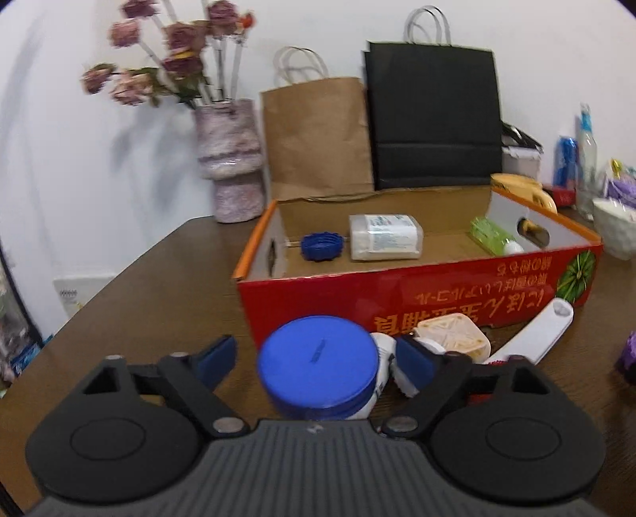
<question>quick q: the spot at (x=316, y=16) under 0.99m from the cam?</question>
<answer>yes</answer>
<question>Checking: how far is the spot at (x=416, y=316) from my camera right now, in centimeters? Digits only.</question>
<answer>19.9</answer>
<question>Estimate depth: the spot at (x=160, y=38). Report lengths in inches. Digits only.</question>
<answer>18.8</answer>
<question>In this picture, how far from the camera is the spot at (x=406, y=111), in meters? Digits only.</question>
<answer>0.455</answer>
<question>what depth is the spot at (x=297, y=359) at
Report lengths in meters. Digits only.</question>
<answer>0.152</answer>
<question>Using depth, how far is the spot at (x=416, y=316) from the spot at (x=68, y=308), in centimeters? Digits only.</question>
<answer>127.3</answer>
